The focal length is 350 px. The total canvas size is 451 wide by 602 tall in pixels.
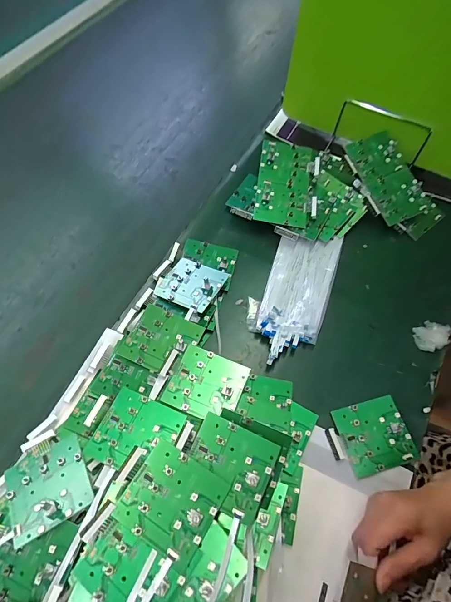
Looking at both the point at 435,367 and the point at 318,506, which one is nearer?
the point at 318,506

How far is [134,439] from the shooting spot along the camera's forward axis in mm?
366

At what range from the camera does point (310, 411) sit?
42.4cm

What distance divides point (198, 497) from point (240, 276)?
290mm

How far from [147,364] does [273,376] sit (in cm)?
15.7

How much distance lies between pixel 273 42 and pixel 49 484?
949 mm

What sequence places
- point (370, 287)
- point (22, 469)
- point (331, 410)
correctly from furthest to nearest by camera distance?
point (370, 287)
point (331, 410)
point (22, 469)

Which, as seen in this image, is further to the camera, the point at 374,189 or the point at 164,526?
the point at 374,189

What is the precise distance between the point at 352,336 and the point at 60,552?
0.397 metres

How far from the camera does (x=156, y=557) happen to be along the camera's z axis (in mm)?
304

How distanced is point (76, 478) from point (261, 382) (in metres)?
0.222

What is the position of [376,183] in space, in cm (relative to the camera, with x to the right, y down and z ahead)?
(23.2, -18.1, 54.6)

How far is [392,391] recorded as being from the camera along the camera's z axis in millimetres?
441

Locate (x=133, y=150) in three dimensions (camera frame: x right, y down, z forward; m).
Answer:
(-0.164, -0.267, 0.632)

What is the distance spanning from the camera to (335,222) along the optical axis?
1.759 feet

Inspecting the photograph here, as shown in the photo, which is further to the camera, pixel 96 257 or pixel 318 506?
pixel 96 257

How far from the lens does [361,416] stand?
1.393ft

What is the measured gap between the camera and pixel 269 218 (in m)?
0.527

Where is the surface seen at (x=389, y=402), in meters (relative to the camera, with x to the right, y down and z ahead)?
(0.200, 0.123, 0.432)

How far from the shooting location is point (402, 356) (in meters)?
0.460

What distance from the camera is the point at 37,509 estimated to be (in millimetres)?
338

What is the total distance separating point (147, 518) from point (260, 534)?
0.374 ft

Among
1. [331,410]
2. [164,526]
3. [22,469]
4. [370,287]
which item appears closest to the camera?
[164,526]
